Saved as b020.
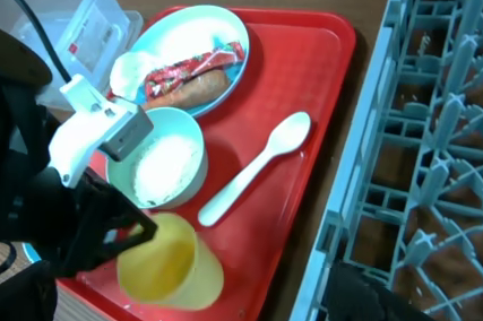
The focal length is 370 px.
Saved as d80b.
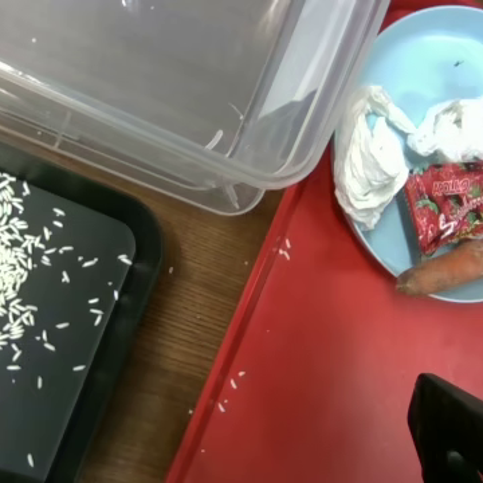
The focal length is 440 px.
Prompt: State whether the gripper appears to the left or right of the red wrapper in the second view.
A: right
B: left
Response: B: left

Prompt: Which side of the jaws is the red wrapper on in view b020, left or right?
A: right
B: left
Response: B: left

